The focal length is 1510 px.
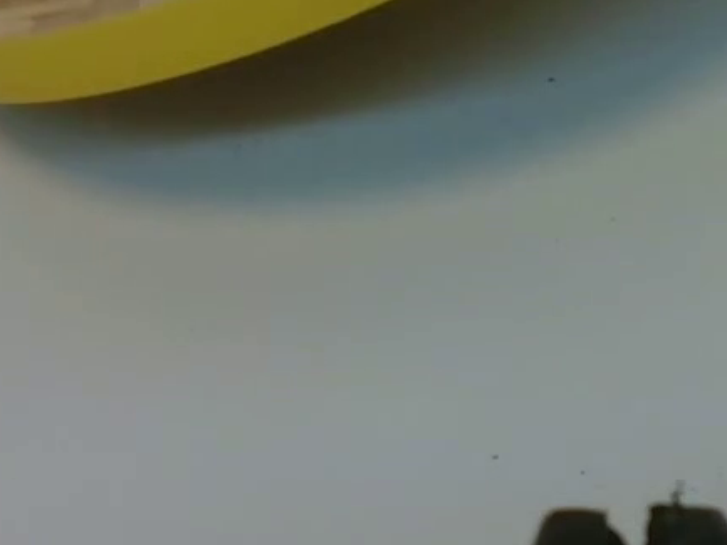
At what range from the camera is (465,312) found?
325 millimetres

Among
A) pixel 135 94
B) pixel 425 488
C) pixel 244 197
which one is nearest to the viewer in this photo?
pixel 425 488

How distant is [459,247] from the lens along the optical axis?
13.45 inches

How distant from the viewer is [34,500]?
12.26 inches

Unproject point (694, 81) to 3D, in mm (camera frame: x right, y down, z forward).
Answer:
(82, -48, 370)

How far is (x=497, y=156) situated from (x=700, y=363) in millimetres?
86

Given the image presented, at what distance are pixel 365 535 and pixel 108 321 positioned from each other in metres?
0.091

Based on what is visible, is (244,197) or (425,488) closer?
(425,488)

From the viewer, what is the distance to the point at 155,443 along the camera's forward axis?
0.316 m

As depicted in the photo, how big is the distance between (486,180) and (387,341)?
55 millimetres

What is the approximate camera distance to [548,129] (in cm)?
36.6

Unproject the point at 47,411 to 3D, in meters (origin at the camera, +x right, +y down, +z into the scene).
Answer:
(-0.064, 0.029, 0.329)

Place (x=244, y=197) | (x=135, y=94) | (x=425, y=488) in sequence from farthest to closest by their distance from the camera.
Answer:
1. (x=135, y=94)
2. (x=244, y=197)
3. (x=425, y=488)

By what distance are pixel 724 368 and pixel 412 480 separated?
6.6 centimetres

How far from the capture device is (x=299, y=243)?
35.3cm

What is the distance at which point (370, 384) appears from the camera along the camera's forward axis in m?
0.315

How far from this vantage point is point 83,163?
39.3cm

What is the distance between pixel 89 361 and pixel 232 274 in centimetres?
3.6

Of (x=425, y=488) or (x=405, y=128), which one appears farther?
(x=405, y=128)

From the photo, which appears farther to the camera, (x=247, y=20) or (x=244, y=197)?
(x=244, y=197)

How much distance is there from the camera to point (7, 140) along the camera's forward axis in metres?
0.407

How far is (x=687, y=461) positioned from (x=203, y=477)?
0.311 ft

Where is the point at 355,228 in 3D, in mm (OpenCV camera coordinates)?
(-2, -10, 353)
